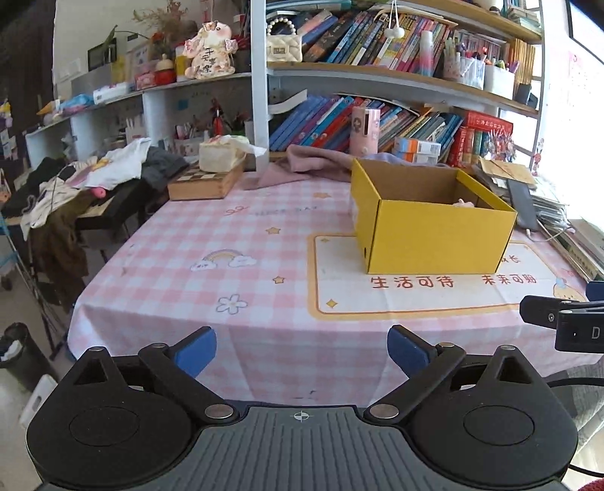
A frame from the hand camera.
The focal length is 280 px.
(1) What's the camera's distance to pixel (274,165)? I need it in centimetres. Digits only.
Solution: 70
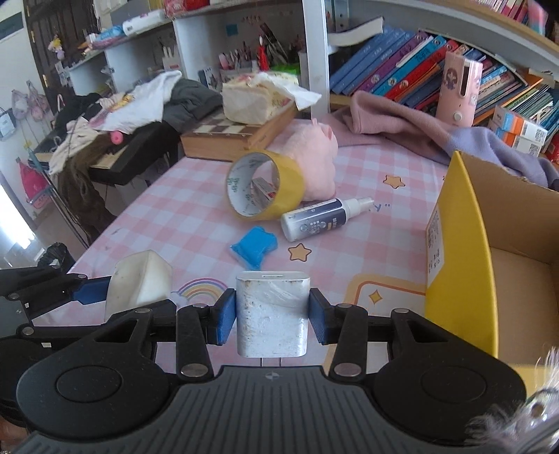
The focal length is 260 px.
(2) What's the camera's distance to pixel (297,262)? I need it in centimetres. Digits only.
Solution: 28
